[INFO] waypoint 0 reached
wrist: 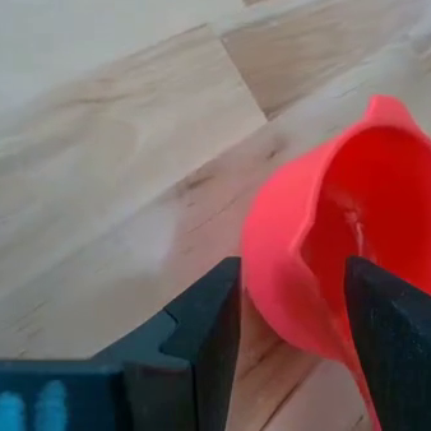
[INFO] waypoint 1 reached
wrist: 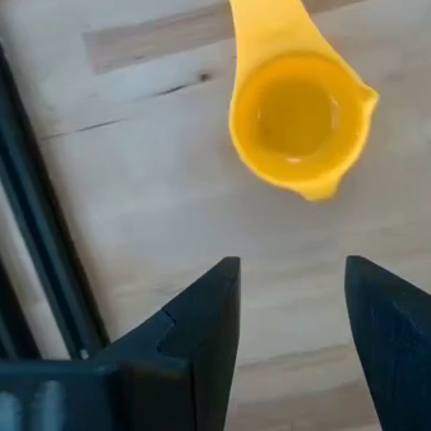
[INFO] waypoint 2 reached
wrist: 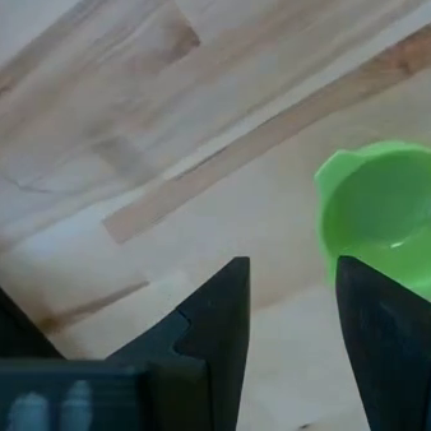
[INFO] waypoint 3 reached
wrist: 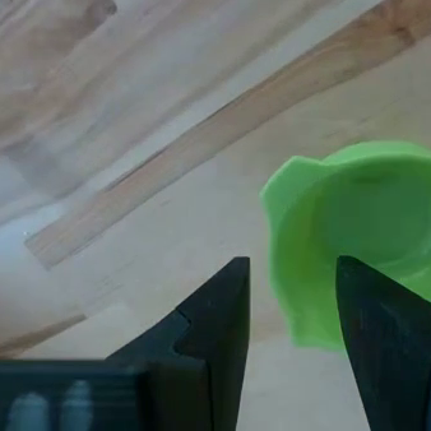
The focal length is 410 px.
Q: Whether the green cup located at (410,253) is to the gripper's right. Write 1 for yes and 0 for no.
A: 1
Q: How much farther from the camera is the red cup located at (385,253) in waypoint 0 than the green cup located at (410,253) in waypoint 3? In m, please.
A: 0.030 meters
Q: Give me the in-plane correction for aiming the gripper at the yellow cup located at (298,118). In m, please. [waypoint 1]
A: Right: 0.013 meters; up: 0.019 meters
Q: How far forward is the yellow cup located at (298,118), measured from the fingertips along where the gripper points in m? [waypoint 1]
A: Approx. 0.156 meters
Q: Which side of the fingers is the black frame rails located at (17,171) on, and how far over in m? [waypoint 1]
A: Left: 0.158 meters
